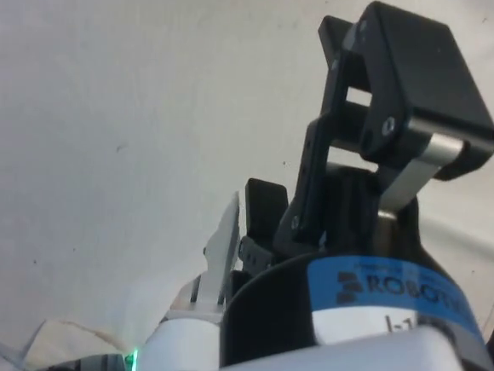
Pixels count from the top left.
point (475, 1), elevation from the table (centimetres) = 0.0
